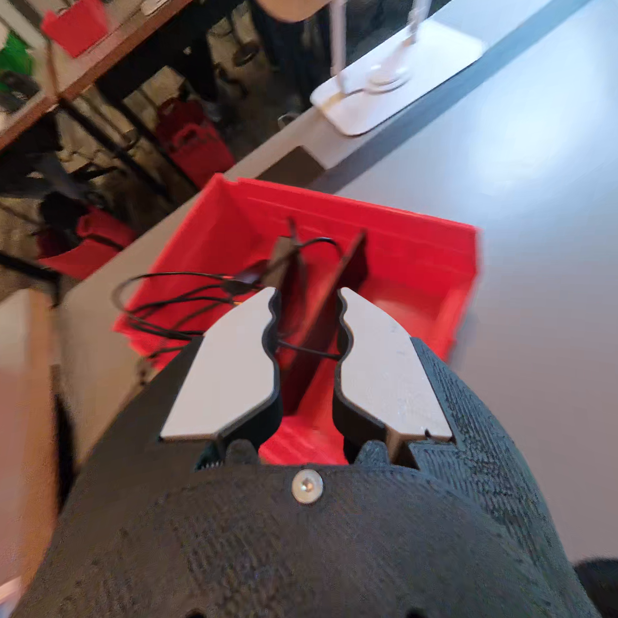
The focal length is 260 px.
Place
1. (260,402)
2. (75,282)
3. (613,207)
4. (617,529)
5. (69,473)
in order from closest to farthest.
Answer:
(260,402) < (617,529) < (613,207) < (69,473) < (75,282)

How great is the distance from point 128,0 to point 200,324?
1.71 meters

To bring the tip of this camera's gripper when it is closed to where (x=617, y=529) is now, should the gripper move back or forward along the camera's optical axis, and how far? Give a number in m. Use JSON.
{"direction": "forward", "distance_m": 0.038}

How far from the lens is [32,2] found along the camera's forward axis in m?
2.94

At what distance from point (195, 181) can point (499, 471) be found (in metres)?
1.90

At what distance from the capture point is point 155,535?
4.3 cm

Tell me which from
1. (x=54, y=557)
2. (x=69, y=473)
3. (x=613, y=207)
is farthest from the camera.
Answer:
(x=69, y=473)

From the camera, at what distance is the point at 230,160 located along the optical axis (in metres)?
1.62

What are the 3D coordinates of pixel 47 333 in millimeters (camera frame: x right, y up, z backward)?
(-430, -41, -427)

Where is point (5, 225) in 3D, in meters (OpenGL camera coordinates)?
(-2.915, 0.802, -2.489)

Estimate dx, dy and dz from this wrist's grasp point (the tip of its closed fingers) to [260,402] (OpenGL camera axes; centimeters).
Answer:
(-1.3, -3.4, 7.4)

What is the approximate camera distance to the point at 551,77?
325 millimetres

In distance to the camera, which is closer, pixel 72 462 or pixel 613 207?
pixel 613 207

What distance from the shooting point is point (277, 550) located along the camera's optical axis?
42mm

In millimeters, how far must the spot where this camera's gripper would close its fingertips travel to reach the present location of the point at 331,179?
305

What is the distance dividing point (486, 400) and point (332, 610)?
0.25 m

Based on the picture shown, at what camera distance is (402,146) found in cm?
36.4

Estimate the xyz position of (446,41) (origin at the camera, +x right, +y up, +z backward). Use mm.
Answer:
(213, 416, -403)

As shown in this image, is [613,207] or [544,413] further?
[613,207]

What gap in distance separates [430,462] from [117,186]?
2.72m

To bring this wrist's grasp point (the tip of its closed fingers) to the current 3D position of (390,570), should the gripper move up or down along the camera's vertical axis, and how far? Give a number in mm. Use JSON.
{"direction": "down", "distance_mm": 50}

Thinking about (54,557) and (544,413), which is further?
(544,413)

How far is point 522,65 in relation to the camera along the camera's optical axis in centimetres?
34.6

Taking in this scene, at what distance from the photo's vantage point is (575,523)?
0.623 ft

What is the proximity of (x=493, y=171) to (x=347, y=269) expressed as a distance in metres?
0.23

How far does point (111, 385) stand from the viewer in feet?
1.26

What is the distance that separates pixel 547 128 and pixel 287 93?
195.5 centimetres
